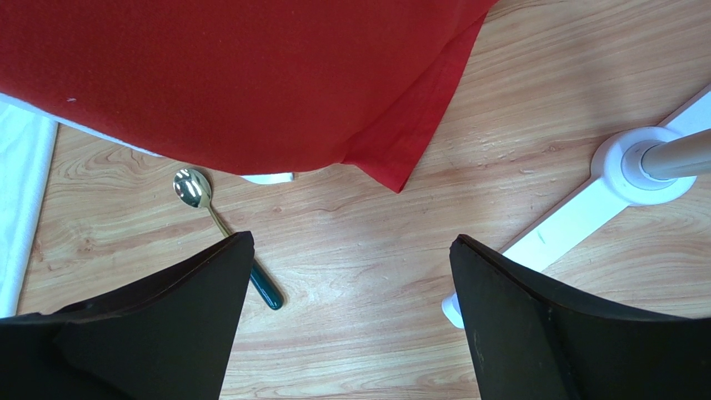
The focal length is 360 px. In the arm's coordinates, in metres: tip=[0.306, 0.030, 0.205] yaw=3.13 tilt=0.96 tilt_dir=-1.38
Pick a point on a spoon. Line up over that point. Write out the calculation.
Spoon: at (193, 188)
Where the gripper would land: (412, 225)
Error right in the picture ≈ -0.233 m
Error up in the picture ≈ 0.041 m
Picture right, in the arm's axes = (cos(yaw), sin(yaw)) = (cos(3.13), sin(3.13)) = (-1.000, 0.012)
Picture up, in the arm's axes = (-sin(yaw), cos(yaw)) = (-0.012, -1.000)
Move = error right × picture right + error up × picture up = -0.233 × (-1.000, 0.012) + 0.041 × (-0.012, -1.000) = (0.233, -0.044) m
New position = tip + move = (0.306, 0.030) + (0.233, -0.044) = (0.539, -0.014) m
Distance to move = √(0.233² + (-0.044)²) = 0.237 m
Lined up already (within 0.02 m)? 0.237 ≥ 0.02, so no
